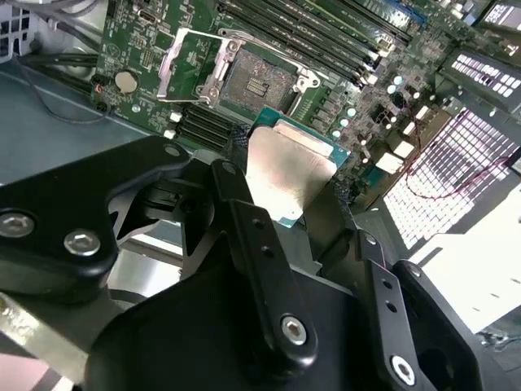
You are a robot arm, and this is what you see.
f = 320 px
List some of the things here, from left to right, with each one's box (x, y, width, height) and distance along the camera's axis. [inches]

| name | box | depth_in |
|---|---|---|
| green computer motherboard | [93, 0, 411, 186] | 11.6 |
| metal CPU socket bracket | [157, 28, 164, 87] | 10.9 |
| black RAM slot | [225, 6, 133, 78] | 11.7 |
| black RAM slot | [236, 0, 127, 73] | 10.7 |
| black RAM slot | [264, 0, 114, 65] | 11.2 |
| thin red wire | [405, 124, 105, 76] | 8.8 |

